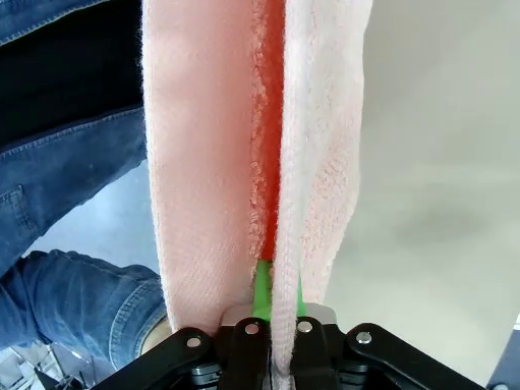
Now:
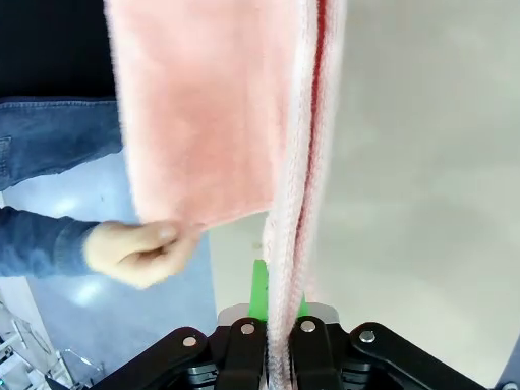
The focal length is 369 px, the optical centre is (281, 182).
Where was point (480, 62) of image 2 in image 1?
[469, 50]
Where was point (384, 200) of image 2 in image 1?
[364, 196]
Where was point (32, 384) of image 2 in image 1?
[23, 376]
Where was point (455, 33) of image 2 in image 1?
[442, 18]
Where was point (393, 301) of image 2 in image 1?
[373, 303]
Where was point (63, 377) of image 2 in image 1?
[53, 369]
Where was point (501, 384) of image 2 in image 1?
[491, 385]
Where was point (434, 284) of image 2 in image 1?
[417, 286]
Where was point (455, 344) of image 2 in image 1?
[439, 350]
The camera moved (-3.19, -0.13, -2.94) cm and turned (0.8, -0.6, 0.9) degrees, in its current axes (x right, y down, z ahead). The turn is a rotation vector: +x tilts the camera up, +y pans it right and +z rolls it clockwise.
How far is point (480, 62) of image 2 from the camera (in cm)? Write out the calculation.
Same point in image 1: (469, 50)
Lens distortion: too large to triangulate
Estimated depth ≈ 43.7 cm
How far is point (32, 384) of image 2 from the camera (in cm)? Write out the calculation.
Same point in image 1: (23, 376)
Lens distortion: too large to triangulate
Estimated depth ≈ 353.8 cm
